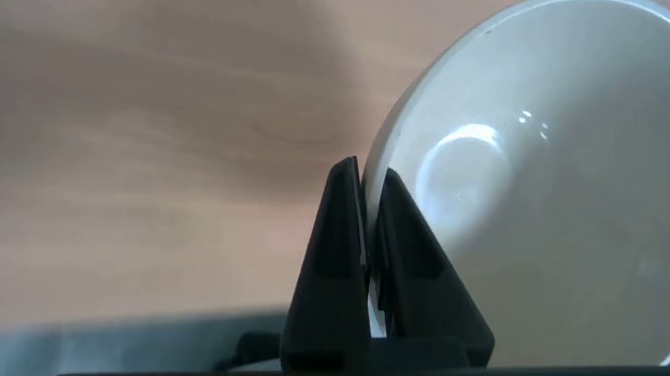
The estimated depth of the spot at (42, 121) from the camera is 18.3 centimetres.
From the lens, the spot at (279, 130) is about 23.7 centimetres away.
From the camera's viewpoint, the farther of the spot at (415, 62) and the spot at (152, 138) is the spot at (415, 62).
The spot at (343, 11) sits 25.5 centimetres from the camera.
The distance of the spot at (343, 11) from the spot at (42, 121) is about 19.9 centimetres.
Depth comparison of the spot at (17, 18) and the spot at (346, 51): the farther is the spot at (346, 51).
